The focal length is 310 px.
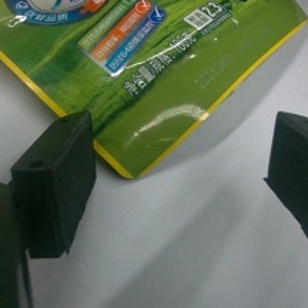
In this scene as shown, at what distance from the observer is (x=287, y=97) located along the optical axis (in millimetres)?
143

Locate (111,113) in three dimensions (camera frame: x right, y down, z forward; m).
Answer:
(-0.014, -0.014, 0.104)

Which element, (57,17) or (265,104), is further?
(265,104)

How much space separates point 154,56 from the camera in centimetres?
10.9

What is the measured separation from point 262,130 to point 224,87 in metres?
0.032

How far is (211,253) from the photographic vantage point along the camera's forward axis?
0.337ft

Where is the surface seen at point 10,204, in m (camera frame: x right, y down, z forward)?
(-0.029, 0.010, 0.064)

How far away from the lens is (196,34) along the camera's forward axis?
0.373 feet

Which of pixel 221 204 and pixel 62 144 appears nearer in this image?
pixel 62 144

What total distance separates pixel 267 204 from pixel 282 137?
0.118 ft

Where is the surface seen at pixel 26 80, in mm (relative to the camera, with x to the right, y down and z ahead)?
(-43, -25, 106)

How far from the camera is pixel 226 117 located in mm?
129

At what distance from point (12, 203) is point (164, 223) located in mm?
52

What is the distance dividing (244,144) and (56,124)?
75mm

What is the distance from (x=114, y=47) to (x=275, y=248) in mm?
91

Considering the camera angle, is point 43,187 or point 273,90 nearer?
point 43,187

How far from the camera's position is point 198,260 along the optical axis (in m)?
0.101

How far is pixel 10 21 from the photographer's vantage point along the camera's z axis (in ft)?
0.371

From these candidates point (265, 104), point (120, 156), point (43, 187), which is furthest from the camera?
point (265, 104)

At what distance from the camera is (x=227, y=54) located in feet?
0.374

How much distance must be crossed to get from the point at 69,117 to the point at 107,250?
42mm

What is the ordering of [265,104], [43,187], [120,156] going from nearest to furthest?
[43,187]
[120,156]
[265,104]

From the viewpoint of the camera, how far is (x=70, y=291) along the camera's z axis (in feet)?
0.291
